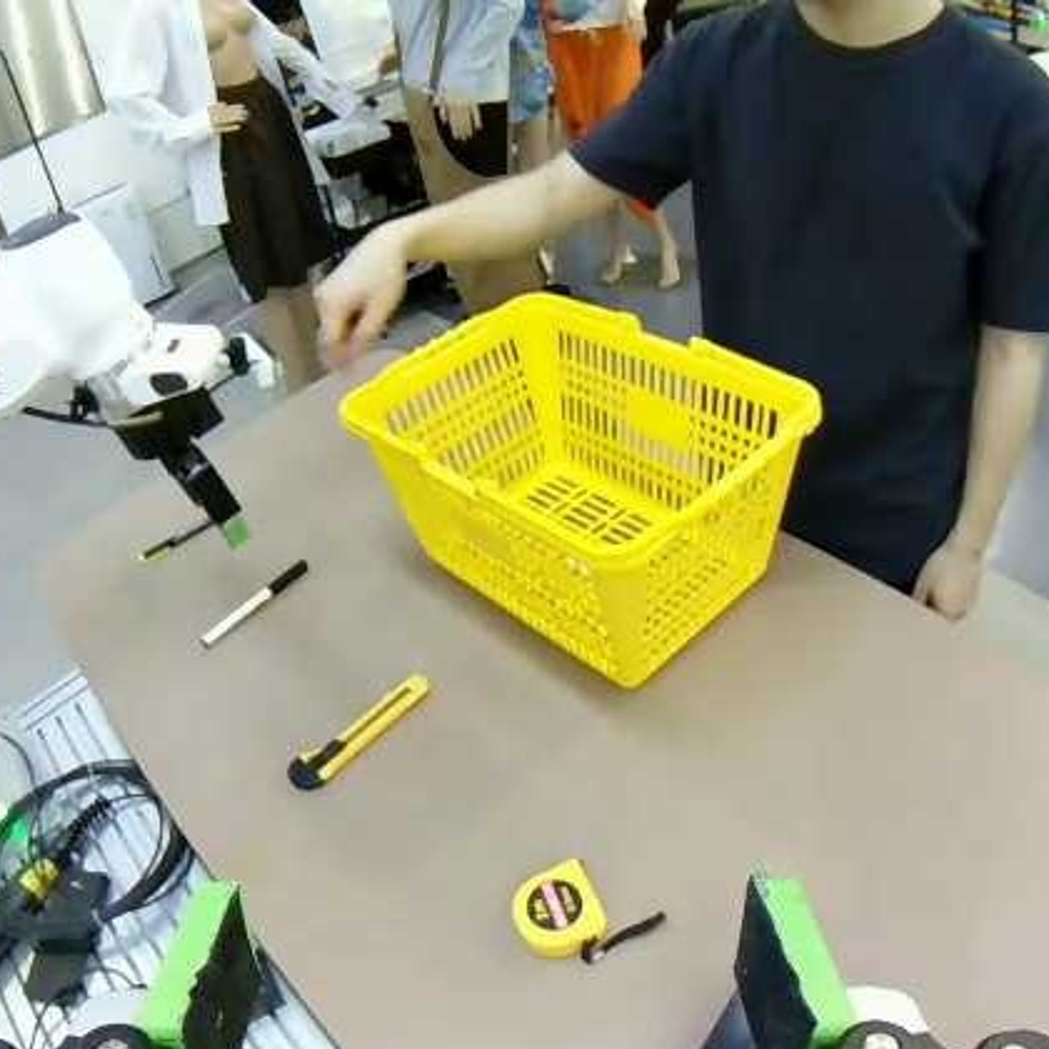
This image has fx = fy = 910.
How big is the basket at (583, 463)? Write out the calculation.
Physical span: about 37.2 cm
Opposite edges: (428, 344), (764, 569)
Apparent span = sqrt((764 - 428)^2 + (569 - 344)^2) = 404 px
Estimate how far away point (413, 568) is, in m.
0.904
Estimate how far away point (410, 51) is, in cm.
191.3
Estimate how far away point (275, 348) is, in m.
2.655
